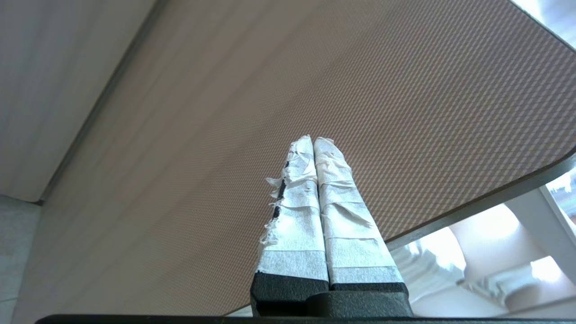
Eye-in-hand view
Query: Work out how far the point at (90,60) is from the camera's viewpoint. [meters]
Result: 0.437 m or so.
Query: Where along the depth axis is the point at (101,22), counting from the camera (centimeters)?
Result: Its depth is about 39.7 cm.
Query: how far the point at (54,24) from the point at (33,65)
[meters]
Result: approx 0.085 m
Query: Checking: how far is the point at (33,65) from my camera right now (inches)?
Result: Roughly 17.1 in.
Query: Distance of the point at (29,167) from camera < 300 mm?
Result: no
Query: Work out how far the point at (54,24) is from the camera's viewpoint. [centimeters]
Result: That's 39.6 cm.
